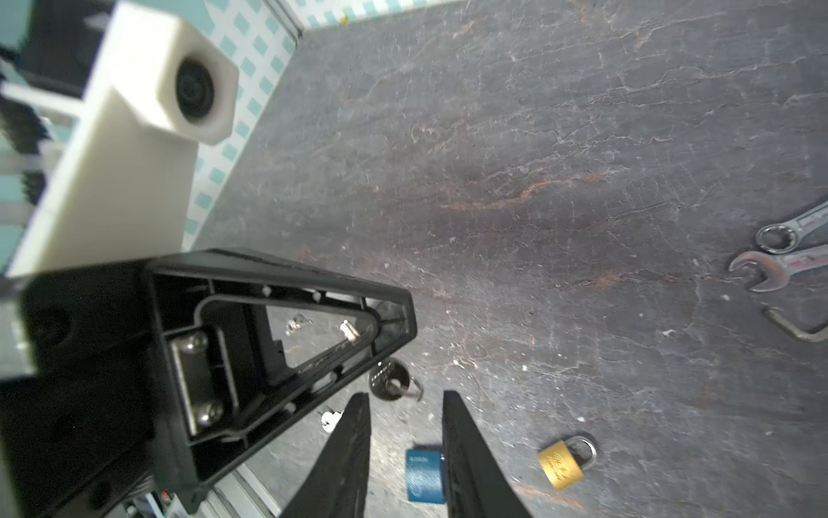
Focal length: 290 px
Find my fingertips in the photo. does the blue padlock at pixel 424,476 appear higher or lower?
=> In the photo, the blue padlock at pixel 424,476 appears lower than the fingertips.
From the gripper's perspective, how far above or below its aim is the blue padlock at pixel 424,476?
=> Moving 19.9 centimeters down aligns it.
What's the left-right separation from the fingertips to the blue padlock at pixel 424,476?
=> Probably 1.7 centimeters to the right.
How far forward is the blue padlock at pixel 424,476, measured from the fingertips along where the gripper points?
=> Around 8.3 centimeters forward.
